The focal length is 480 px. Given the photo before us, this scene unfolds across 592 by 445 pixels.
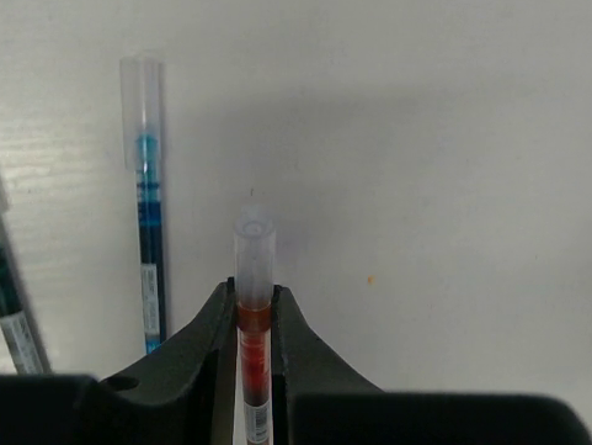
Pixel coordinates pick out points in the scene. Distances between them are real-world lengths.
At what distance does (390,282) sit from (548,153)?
11.4 centimetres

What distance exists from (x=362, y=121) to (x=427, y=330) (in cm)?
11.5

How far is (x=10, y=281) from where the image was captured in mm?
182

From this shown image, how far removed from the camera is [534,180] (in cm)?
26.6

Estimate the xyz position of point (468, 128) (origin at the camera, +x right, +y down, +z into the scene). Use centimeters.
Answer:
(8.7, -4.7, 24.7)

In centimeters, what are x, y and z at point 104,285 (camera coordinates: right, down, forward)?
(-8.0, 2.6, 19.8)

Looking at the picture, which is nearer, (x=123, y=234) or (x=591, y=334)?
(x=123, y=234)

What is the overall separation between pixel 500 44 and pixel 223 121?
0.15 m

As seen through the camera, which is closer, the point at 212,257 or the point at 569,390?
the point at 212,257

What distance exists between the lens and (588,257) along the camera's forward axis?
287 mm

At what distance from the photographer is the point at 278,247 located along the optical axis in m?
0.22

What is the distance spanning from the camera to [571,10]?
259 mm

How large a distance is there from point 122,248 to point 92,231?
0.01 meters

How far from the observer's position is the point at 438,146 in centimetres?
24.3

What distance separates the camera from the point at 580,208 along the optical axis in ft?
0.92

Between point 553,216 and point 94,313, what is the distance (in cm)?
24.4

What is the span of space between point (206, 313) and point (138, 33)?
130 millimetres

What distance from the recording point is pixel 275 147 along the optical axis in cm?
21.5

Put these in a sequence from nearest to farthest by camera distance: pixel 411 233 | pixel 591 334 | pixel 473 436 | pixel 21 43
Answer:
pixel 473 436
pixel 21 43
pixel 411 233
pixel 591 334

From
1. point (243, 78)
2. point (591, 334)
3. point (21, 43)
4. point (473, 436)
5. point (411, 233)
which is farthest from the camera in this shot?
point (591, 334)

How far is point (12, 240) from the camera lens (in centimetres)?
18.4

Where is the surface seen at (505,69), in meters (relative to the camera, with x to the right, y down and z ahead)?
(0.106, -0.078, 0.250)

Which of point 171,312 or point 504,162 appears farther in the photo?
point 504,162
